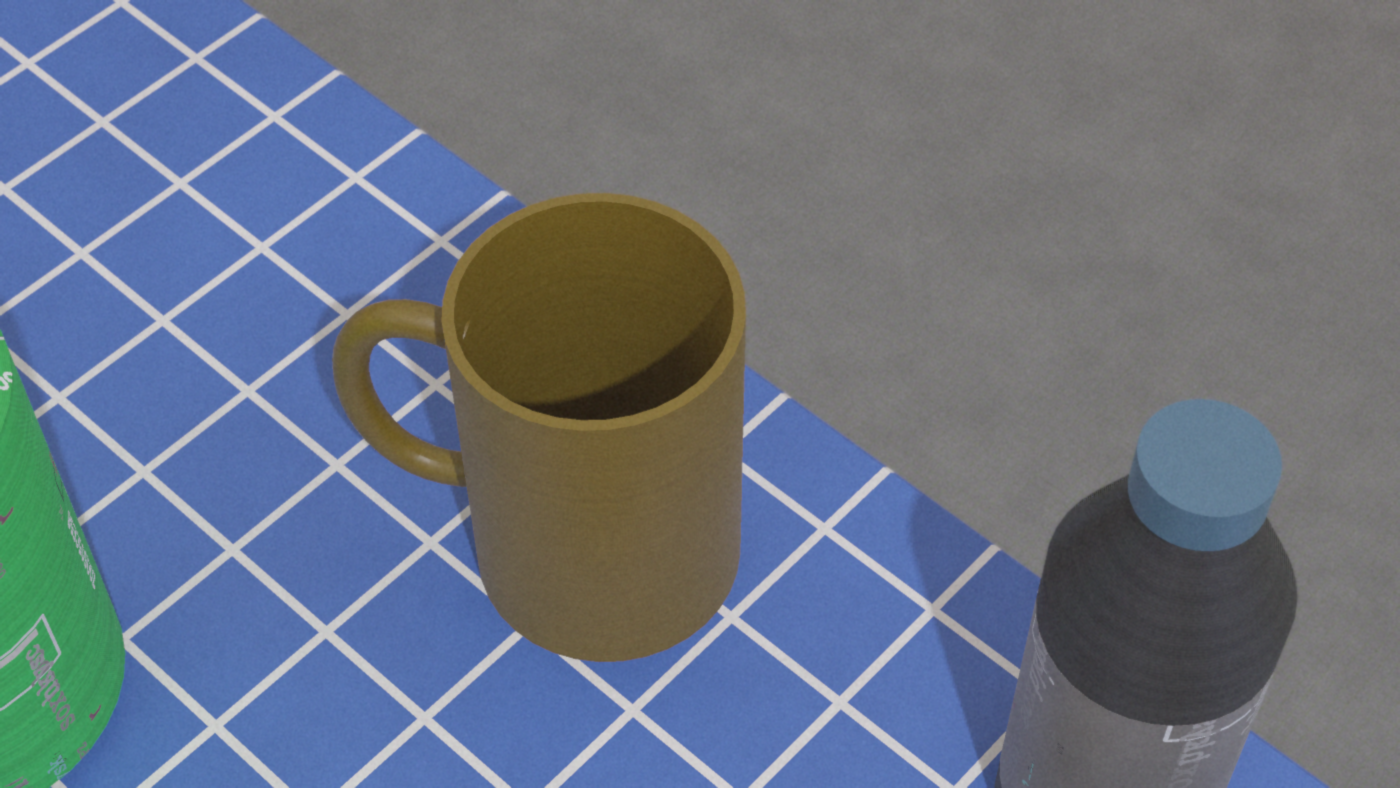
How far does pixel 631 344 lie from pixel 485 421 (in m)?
0.084

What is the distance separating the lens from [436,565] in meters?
0.644

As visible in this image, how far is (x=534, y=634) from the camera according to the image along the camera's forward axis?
0.624 m

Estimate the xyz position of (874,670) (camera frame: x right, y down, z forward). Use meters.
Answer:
(0.048, 0.076, 0.623)

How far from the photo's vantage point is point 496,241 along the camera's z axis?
0.575 m

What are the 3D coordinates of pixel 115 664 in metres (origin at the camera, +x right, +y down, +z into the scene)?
(-0.157, 0.073, 0.607)

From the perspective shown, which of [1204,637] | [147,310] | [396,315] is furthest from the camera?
[147,310]

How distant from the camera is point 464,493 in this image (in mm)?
659

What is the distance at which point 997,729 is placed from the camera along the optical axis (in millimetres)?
612

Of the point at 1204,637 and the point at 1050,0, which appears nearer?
the point at 1204,637

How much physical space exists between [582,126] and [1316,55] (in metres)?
0.675

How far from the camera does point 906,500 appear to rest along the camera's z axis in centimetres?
65.7

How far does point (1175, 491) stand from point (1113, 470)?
1.347m

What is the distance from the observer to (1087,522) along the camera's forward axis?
501mm

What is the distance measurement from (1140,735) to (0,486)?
10.45 inches

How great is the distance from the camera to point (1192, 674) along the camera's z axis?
491 millimetres

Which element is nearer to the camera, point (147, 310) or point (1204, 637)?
point (1204, 637)
